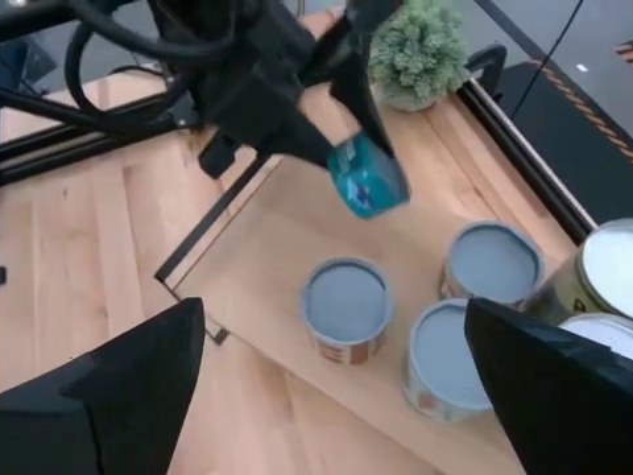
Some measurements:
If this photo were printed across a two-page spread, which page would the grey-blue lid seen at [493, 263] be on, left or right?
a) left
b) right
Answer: b
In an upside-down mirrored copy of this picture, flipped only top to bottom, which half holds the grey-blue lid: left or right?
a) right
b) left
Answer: a
